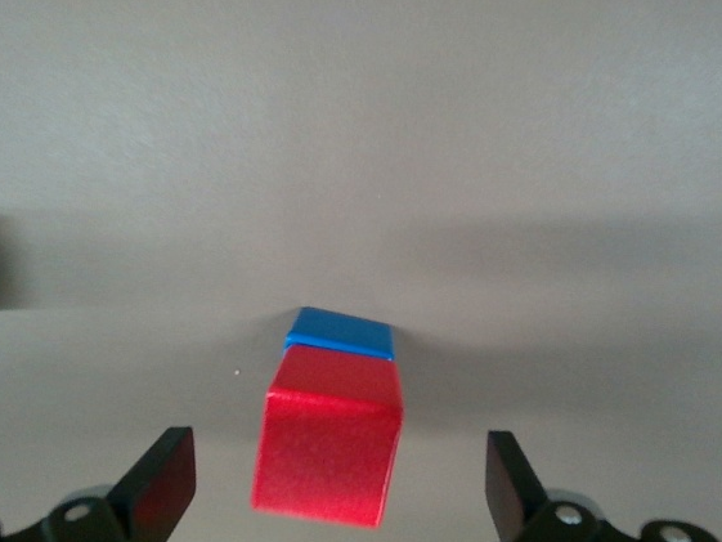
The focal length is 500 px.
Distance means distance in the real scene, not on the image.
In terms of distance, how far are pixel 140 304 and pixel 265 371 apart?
0.249ft

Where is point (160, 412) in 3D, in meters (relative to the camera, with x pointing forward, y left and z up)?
(0.283, 0.112, -0.079)

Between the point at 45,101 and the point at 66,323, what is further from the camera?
the point at 66,323

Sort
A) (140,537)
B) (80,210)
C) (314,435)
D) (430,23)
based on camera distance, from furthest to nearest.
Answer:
1. (80,210)
2. (430,23)
3. (314,435)
4. (140,537)

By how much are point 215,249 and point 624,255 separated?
8.48 inches

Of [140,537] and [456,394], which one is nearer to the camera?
[140,537]

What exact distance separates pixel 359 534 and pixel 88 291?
0.674ft

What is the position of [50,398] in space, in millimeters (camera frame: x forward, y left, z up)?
(284, 173, -71)

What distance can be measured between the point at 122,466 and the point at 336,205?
19.4cm

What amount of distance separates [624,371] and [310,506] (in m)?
0.191

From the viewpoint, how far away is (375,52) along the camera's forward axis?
24.3 centimetres

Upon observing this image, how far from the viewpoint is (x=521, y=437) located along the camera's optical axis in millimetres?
277

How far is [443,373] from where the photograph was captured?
272 millimetres

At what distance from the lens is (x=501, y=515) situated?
0.130m

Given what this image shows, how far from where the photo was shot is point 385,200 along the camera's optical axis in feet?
0.840

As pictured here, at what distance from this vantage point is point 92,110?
25.4 centimetres

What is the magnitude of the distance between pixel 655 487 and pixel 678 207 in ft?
0.525

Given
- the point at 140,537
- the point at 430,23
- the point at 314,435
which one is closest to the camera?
the point at 140,537

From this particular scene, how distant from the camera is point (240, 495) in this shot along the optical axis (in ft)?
0.954

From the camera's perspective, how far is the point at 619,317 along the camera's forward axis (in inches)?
10.33

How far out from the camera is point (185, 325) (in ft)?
0.896

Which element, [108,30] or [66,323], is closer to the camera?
[108,30]

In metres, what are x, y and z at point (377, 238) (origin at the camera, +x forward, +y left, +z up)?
(0.260, -0.009, 0.017)
